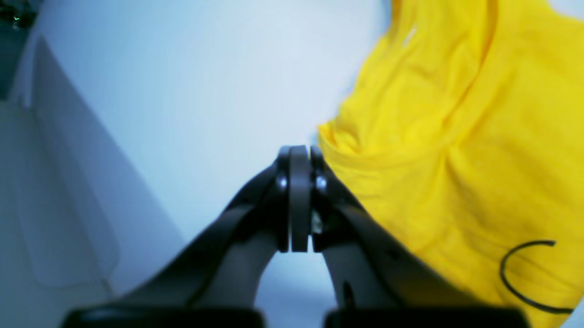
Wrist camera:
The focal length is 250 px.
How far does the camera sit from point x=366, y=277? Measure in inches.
The estimated depth of point x=366, y=277 from the camera is 2.5 inches.
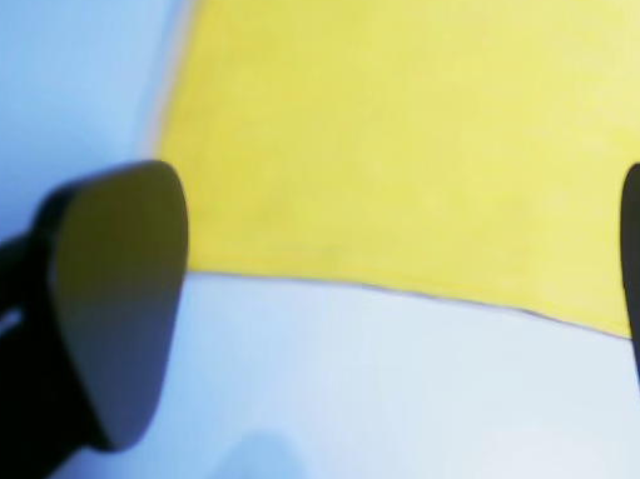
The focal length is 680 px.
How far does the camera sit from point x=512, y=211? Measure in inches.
The estimated depth of point x=512, y=211 from the camera is 9.2 inches.
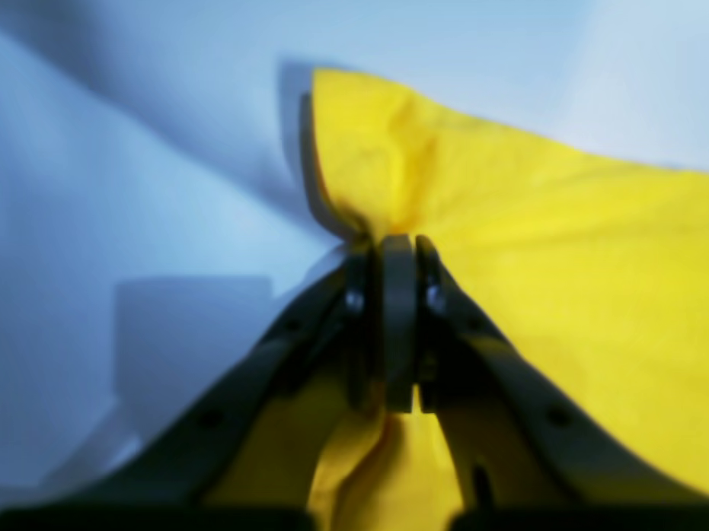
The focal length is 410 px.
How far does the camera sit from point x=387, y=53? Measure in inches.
The estimated depth of point x=387, y=53 from the camera is 5.0 inches.
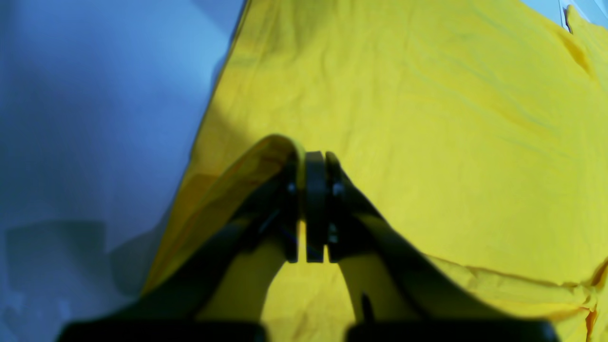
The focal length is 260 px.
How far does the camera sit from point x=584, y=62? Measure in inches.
The estimated depth of point x=584, y=62 from the camera is 15.3 inches.
